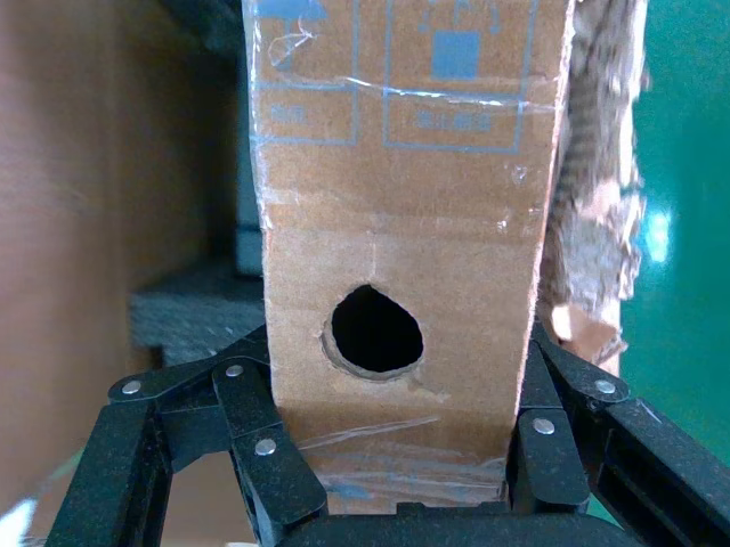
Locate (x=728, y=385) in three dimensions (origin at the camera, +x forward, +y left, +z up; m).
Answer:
(0.411, -0.316, -0.098)

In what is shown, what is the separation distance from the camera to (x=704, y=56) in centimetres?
35.2

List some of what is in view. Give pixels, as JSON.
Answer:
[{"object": "box", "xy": [408, 205]}]

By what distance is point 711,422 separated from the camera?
41.9 centimetres

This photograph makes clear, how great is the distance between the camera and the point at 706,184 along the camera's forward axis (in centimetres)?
37.3

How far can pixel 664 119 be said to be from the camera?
363mm

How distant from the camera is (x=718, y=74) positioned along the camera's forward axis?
0.354 meters

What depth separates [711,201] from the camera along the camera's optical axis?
0.375 meters

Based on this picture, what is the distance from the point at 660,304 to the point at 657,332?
2.4cm

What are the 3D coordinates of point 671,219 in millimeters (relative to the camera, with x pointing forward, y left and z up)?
(380, -243, 43)

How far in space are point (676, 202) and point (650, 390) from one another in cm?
16.3

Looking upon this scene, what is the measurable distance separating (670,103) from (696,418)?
272 mm

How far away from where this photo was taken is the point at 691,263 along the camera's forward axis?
38.8cm

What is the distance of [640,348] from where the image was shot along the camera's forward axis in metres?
0.407
